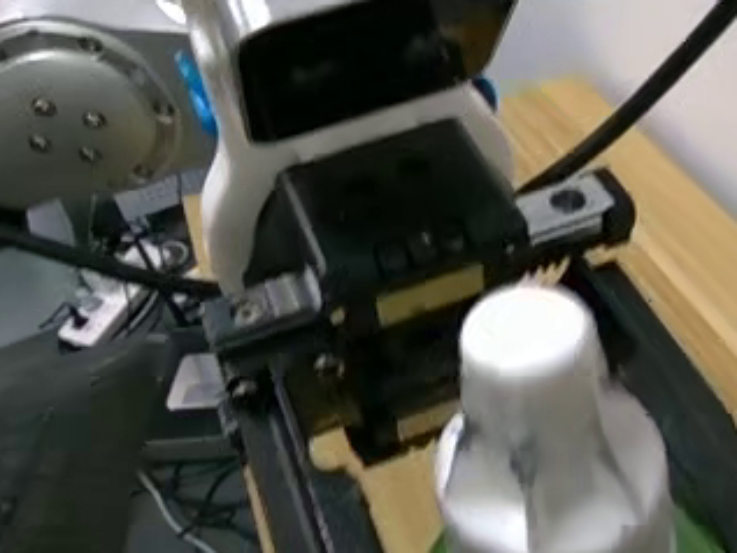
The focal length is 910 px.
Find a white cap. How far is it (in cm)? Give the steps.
Position in the image: (552, 463)
Endpoints: (438, 480), (662, 454)
Span in the image = sqrt((662 - 438)**2 + (480 - 454)**2) = 226 px
Physical span ~ 2.5 cm
Distance = focal length * physical span / span in the image = 910 * 2.5 / 226 = 10.1 cm
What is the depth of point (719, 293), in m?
0.413
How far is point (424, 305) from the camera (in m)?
0.143
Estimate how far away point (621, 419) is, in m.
0.102
